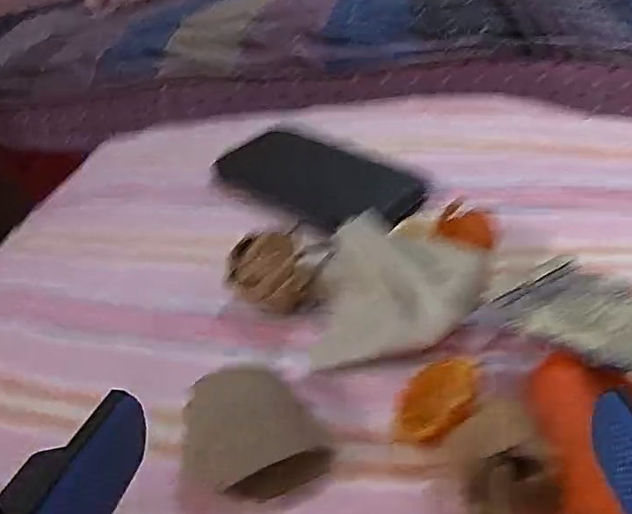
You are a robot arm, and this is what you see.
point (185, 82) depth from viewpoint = 36.5 in
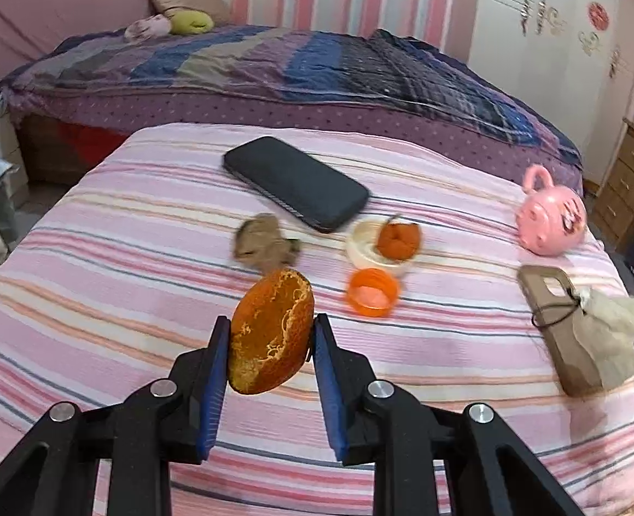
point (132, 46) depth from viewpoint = 40.5 in
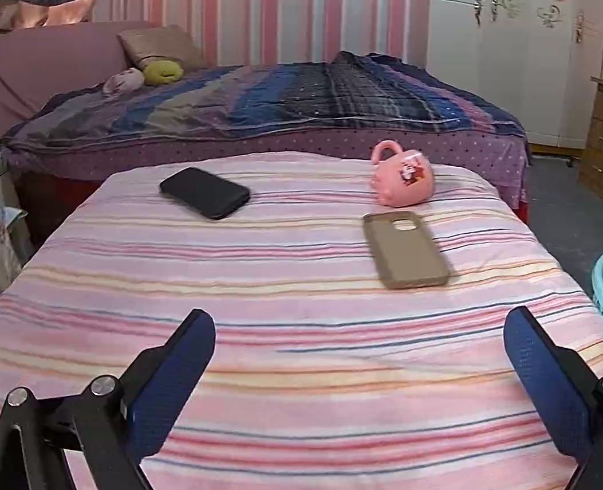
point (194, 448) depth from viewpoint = 8.5 in
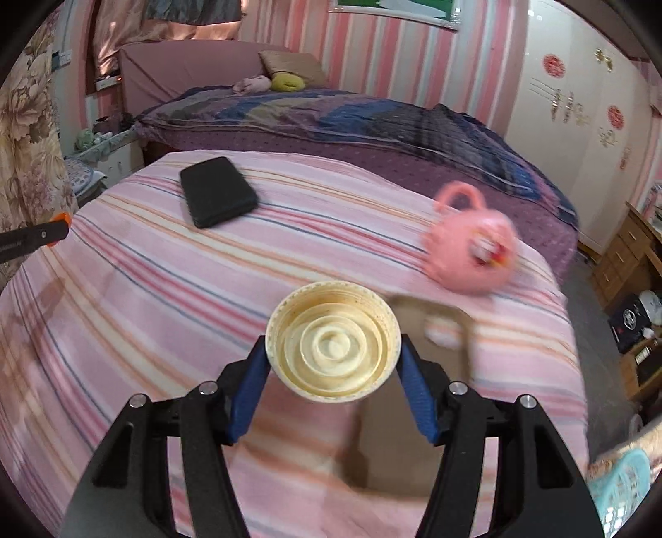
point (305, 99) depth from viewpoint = 39.3 in
